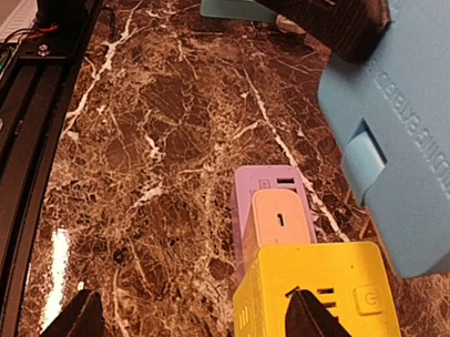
Question: If the purple power strip at (283, 176) and the yellow cube at (346, 276) were towed in a line straight toward the camera, would the purple power strip at (283, 176) be in front?
Answer: No

Question: Were the two exactly the same model, which would appear tinier in this gripper's view, the purple power strip at (283, 176) or the yellow cube at (346, 276)?
Answer: The purple power strip

